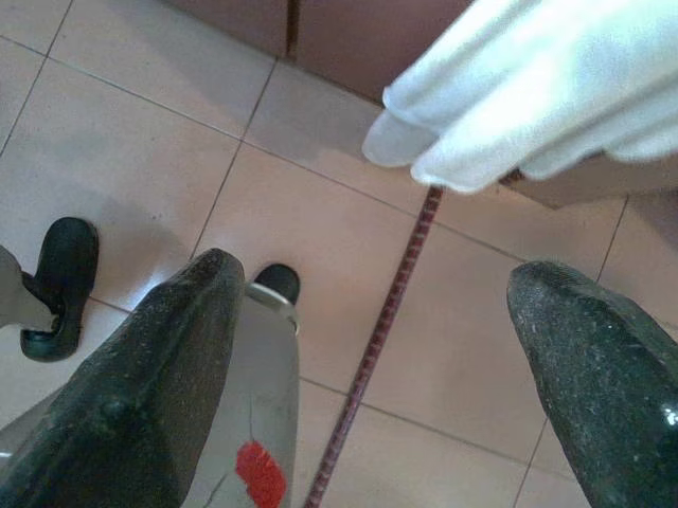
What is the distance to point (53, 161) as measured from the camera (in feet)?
1.987

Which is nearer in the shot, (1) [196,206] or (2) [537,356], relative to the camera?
(2) [537,356]

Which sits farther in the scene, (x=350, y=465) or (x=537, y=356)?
(x=350, y=465)

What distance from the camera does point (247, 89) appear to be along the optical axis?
2.073 ft

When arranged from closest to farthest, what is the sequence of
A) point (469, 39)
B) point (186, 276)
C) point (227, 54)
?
point (186, 276)
point (469, 39)
point (227, 54)

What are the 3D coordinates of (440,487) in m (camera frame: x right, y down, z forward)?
(0.158, 0.377, 0.667)

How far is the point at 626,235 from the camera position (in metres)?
0.696

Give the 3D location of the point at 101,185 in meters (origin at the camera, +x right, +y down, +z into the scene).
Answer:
(-0.344, -0.090, 0.613)

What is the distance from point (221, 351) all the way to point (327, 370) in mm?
586

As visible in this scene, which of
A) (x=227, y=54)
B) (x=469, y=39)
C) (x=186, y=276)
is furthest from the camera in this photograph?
(x=227, y=54)

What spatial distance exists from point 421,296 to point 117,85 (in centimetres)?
54.8

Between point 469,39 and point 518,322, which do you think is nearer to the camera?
point 518,322

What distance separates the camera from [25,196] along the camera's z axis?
0.601 m

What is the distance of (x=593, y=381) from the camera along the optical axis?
0.227ft

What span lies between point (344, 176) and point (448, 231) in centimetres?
18.3

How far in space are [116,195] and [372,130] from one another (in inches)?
14.98

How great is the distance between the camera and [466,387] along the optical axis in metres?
0.670

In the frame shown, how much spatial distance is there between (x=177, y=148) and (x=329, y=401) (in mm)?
441

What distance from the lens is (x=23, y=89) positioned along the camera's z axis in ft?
1.977

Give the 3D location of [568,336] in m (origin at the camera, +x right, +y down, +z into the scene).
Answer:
(0.041, 0.016, 0.076)

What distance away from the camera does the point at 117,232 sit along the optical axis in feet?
2.020

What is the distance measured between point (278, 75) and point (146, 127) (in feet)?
0.677

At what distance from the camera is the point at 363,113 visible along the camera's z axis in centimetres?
65.1
